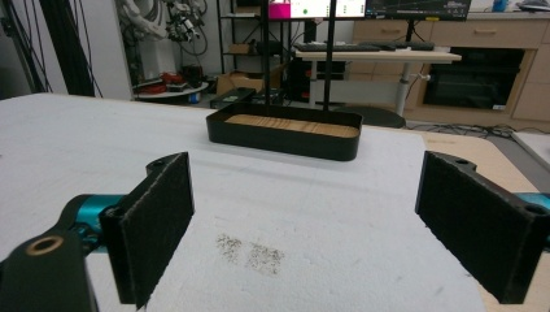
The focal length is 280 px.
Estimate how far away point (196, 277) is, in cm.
17.7
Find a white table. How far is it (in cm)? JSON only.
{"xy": [77, 137], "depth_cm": 39.0}
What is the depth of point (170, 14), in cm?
277.6
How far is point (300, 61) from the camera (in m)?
2.78
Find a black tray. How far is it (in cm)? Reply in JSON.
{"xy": [283, 139], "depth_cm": 33.6}
